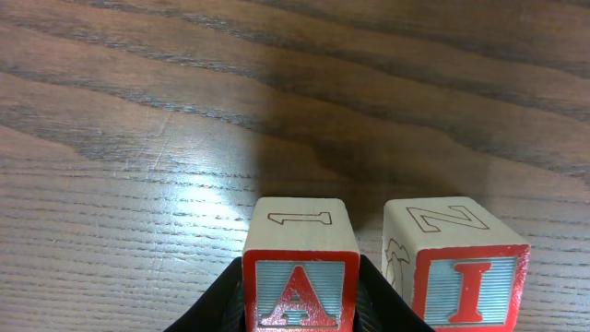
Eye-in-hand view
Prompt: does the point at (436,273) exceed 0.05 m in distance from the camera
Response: Yes

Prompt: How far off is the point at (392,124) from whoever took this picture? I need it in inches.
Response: Approx. 3.8 in

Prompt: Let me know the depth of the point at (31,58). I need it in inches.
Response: Approx. 3.6 in

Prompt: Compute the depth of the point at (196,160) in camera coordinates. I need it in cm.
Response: Approx. 10.0 cm

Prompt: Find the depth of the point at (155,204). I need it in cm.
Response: Approx. 10.5 cm

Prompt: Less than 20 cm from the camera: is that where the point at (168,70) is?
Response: Yes

